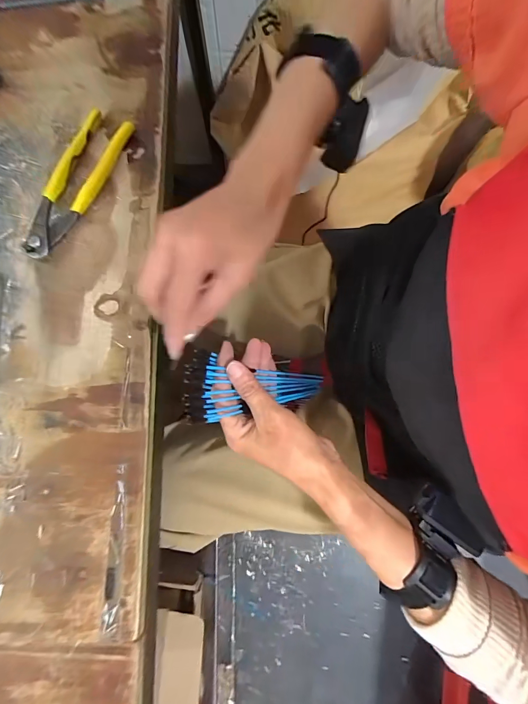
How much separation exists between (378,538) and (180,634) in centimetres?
63.1

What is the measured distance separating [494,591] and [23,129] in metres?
0.631

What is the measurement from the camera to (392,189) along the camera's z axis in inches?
32.99

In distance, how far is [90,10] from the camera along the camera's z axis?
390 mm

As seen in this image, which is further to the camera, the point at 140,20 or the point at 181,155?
the point at 181,155

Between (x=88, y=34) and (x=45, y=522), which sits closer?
(x=45, y=522)

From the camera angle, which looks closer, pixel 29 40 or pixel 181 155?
pixel 29 40

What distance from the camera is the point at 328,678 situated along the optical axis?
95.7cm

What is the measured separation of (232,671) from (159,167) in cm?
128.2

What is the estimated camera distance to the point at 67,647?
266 mm

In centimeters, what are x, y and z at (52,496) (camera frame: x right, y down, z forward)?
(-18.0, 12.3, 28.6)

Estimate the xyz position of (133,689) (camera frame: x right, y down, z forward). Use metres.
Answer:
(-0.101, 0.260, 0.260)

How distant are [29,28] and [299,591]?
1287 mm

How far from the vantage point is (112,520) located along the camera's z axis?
28.3cm

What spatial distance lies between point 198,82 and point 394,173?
507mm

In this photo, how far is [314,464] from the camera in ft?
0.867

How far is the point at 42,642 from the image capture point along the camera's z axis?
267 mm

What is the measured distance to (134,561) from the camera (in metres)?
0.277

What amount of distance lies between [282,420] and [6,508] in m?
0.245

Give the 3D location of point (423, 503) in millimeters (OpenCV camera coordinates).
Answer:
(132, 126, 280)

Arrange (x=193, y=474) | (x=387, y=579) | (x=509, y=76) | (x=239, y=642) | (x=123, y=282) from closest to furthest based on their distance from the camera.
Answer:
1. (x=509, y=76)
2. (x=387, y=579)
3. (x=123, y=282)
4. (x=193, y=474)
5. (x=239, y=642)

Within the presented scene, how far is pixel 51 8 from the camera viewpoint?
39.6 centimetres

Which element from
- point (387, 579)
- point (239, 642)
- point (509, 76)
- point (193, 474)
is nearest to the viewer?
point (509, 76)
